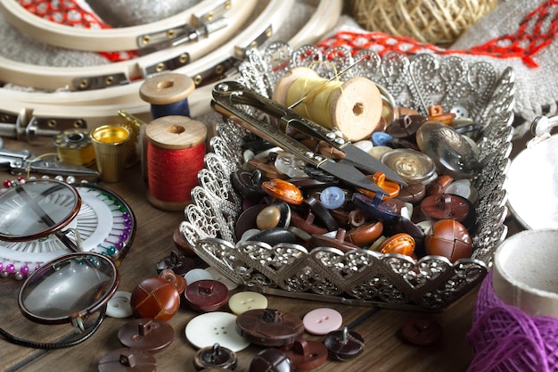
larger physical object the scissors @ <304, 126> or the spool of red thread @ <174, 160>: scissors
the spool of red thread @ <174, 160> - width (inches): 1.2
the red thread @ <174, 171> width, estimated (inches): 1.3
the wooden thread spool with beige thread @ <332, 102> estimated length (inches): 2.3
